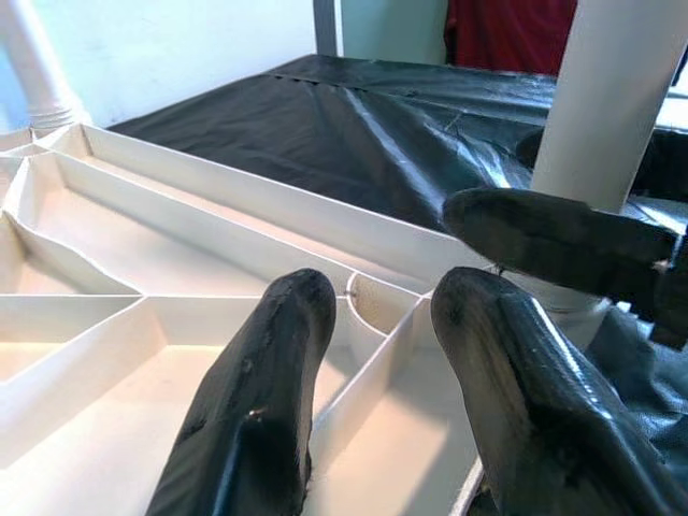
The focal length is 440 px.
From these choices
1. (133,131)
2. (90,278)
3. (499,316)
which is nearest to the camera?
(499,316)

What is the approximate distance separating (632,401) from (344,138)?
0.380 metres

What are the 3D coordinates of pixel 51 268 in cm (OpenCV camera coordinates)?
(-17.5, 0.5, 25.5)

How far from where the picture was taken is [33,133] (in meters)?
0.419

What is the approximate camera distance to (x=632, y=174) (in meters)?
0.173

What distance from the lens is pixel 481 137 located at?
0.478m

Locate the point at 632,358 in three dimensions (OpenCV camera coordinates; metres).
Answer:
(0.146, 0.051, 0.223)

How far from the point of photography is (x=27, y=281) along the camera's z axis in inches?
9.89

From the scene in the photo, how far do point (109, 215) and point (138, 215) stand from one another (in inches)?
1.29

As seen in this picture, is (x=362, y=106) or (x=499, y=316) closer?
(x=499, y=316)

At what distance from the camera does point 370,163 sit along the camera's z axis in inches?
16.99

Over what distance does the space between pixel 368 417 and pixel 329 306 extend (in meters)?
0.081

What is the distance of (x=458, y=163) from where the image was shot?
1.404 ft

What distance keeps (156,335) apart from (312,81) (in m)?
0.645

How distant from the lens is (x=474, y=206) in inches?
6.22

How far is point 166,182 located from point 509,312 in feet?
1.164

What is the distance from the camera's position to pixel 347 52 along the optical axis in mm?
955

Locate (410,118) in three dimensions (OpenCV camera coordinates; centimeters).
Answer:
(7.6, -17.4, 53.8)

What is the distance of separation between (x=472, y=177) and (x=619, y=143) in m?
0.240

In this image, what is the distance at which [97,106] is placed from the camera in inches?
19.96

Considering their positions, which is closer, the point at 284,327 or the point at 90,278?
the point at 284,327

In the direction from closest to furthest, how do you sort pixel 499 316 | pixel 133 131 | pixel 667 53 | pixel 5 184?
1. pixel 499 316
2. pixel 667 53
3. pixel 5 184
4. pixel 133 131

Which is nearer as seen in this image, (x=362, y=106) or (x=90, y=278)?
(x=90, y=278)
